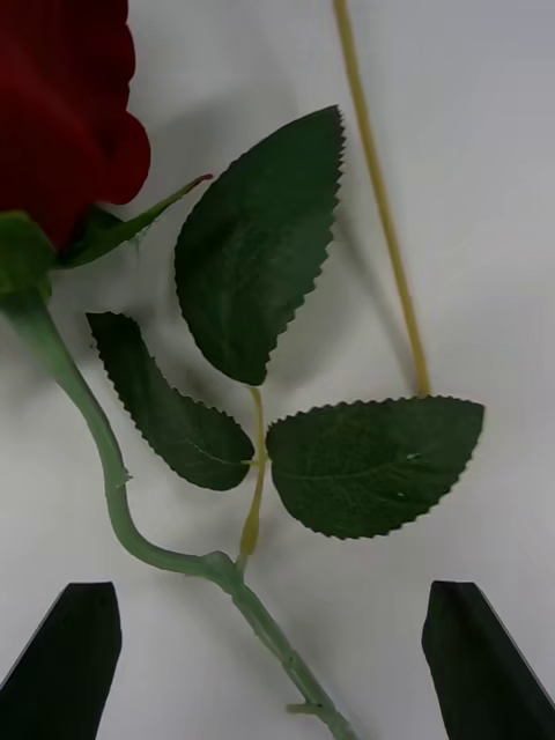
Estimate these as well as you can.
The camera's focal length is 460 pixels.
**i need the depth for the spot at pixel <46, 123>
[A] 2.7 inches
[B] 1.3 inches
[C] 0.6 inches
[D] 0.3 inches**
A

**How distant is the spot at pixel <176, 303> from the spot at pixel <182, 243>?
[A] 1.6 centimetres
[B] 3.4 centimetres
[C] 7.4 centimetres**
A

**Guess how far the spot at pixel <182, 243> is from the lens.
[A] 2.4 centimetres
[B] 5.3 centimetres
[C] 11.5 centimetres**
C

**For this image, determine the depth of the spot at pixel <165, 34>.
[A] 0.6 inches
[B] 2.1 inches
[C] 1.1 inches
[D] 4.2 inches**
D

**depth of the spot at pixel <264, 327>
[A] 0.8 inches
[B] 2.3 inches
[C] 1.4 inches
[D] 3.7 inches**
D

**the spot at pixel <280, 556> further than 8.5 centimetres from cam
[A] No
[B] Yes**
B

